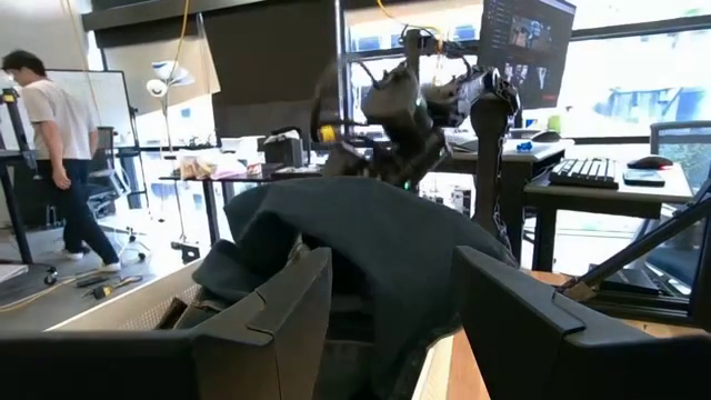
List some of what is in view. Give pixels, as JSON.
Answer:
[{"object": "peaked dark cloth", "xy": [378, 245]}, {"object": "dark garment", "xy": [372, 182]}]

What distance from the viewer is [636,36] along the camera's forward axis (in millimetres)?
2757

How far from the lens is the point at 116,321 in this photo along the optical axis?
0.350 m

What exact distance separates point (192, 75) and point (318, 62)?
1.351 m

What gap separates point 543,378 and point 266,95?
12.488 ft

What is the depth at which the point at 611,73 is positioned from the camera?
9.406 ft

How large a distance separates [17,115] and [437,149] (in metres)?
3.134

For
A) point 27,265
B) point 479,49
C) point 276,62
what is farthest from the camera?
point 276,62

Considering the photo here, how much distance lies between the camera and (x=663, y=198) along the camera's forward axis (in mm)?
804

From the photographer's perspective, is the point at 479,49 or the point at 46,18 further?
the point at 46,18

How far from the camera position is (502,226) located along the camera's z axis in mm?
721

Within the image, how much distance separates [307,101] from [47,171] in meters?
2.139

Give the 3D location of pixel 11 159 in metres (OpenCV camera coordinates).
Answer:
(-2.443, -0.311, 2.502)

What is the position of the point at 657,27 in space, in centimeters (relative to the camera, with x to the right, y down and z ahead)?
(226.6, -134.0, 270.1)

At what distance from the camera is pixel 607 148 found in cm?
298.0

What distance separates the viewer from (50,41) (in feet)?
11.510

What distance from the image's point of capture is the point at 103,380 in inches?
1.42

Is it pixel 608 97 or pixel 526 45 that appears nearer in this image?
pixel 526 45
